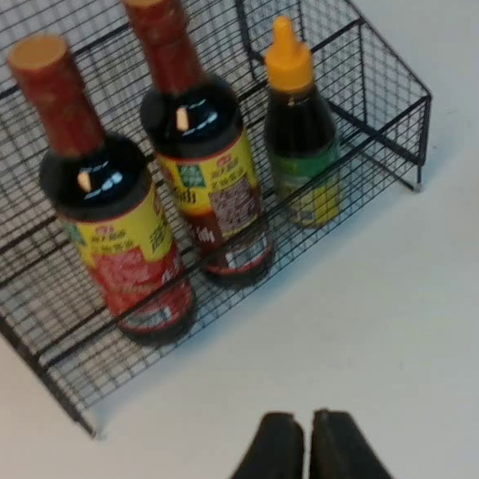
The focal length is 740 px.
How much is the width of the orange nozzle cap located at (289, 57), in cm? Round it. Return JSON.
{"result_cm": 3}
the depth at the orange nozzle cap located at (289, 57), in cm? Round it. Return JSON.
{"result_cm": 48}
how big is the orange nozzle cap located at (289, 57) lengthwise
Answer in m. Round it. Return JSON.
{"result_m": 0.05}
